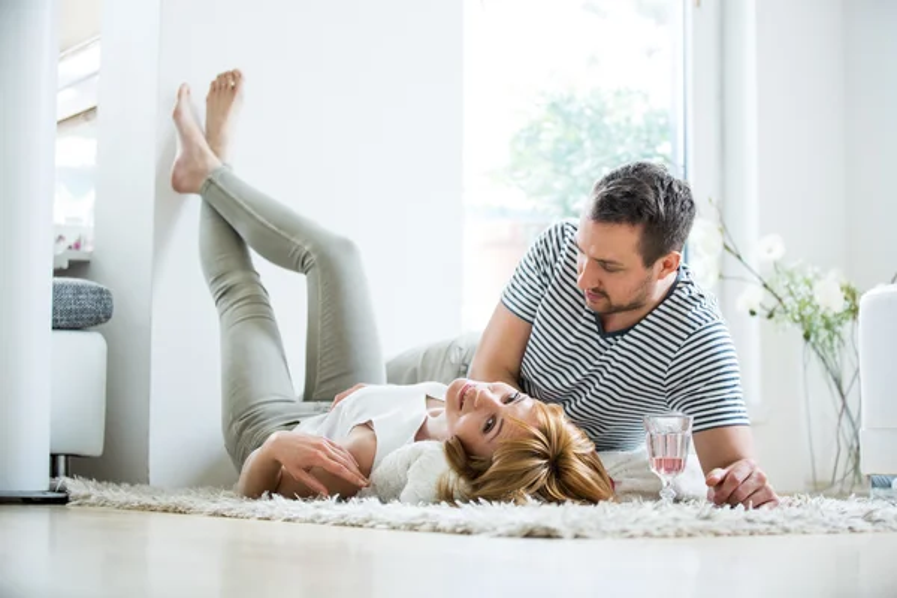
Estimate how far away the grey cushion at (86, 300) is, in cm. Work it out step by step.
Endpoints: (52, 303), (113, 303)
Real size: about 13.4 cm
Size in the image = 113 - 52 = 61 px
Focal length: about 1240 px
Distance = focal length * real size / size in the image = 1240 * 13.4 / 61 = 272.4 cm
